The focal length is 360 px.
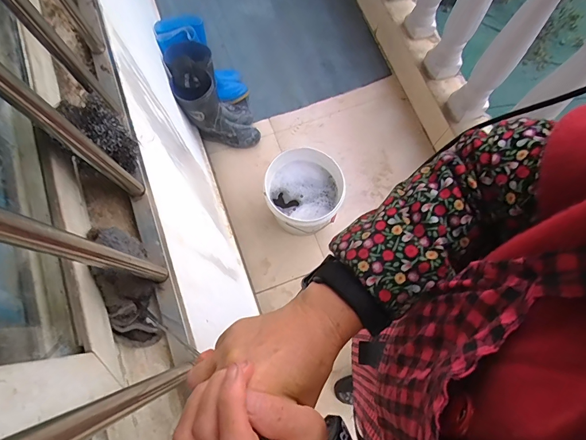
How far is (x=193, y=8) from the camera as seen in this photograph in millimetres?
1884

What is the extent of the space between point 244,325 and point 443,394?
0.16m

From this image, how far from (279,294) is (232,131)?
26.26 inches

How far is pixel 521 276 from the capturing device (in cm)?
20.5

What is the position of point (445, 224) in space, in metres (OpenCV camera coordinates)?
(0.123, 0.004, 0.292)

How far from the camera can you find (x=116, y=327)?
422 millimetres

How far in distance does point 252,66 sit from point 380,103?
2.253 feet

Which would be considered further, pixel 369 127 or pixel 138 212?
pixel 369 127

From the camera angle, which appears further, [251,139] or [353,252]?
[251,139]

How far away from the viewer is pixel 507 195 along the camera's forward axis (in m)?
0.27

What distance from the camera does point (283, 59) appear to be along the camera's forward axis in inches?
69.38

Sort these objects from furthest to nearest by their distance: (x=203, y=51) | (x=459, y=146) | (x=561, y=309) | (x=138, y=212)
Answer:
(x=203, y=51) → (x=138, y=212) → (x=459, y=146) → (x=561, y=309)

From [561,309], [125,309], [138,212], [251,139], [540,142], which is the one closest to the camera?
[561,309]

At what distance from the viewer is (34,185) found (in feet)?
1.32

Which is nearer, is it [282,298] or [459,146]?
[459,146]

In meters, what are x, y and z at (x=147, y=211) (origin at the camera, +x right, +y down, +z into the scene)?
(-0.186, -0.011, 0.462)

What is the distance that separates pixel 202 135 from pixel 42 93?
3.457 feet

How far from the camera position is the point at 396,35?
152.4cm

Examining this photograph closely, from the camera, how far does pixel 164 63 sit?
1219 mm

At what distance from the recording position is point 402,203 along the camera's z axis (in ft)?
1.03

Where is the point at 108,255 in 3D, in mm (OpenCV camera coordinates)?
(-155, 30, 304)

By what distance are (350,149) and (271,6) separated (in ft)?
2.94

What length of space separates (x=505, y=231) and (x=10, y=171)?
1.647 feet
